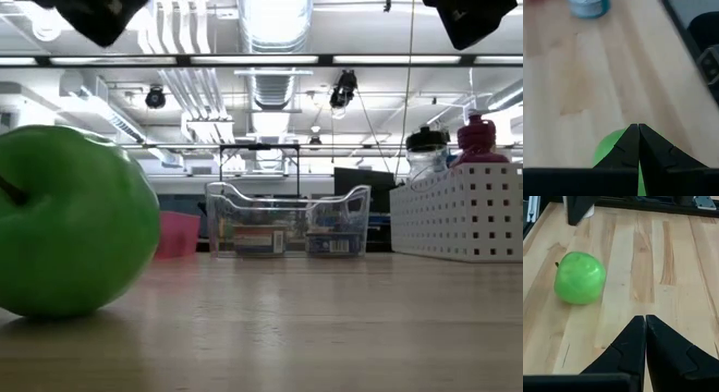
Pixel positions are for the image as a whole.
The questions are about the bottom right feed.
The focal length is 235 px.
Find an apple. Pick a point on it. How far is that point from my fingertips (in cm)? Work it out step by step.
Where the fingertips would meet: pixel (649, 328), depth ≈ 10.9 cm
Apple: pixel (580, 277), depth ≈ 33.3 cm
Ahead = object depth − fingertip depth = 33.3 − 10.9 = 22.4 cm
Right of the fingertips ≈ -7.7 cm
Down from the fingertips ≈ -3.4 cm
Total distance = √(ahead² + right² + down²) = √(22.4² + (-7.7)² + (-3.4)²) = 23.9 cm
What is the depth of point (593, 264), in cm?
34.2
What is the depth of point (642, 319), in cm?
10.0
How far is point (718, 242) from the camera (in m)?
0.542
